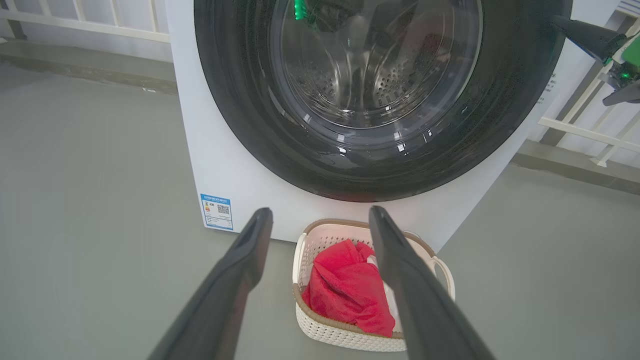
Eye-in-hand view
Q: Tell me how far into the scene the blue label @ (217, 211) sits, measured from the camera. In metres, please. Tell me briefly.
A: Close to 0.605 m.
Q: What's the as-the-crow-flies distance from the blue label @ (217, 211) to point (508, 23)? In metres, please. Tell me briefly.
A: Somewhere around 0.646 m.
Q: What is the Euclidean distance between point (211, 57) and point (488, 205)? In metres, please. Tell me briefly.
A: About 1.115 m.
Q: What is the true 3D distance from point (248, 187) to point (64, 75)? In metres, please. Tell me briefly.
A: It comes to 1.647 m.
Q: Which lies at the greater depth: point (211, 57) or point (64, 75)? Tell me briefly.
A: Point (64, 75), I'd say.
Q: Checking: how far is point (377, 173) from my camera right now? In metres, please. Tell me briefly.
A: Close to 0.460 m.
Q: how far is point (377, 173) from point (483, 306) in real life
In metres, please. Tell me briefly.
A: Best guess: 0.503 m.
